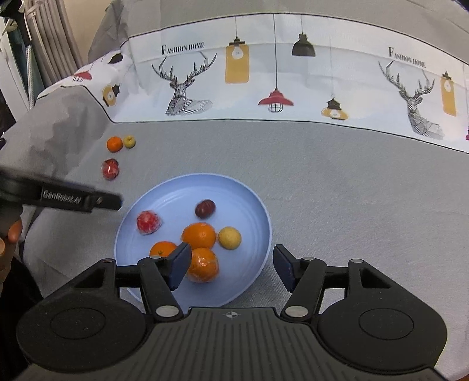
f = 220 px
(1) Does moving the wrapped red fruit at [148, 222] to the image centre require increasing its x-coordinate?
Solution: yes
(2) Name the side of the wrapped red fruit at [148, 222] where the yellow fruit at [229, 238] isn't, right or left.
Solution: left
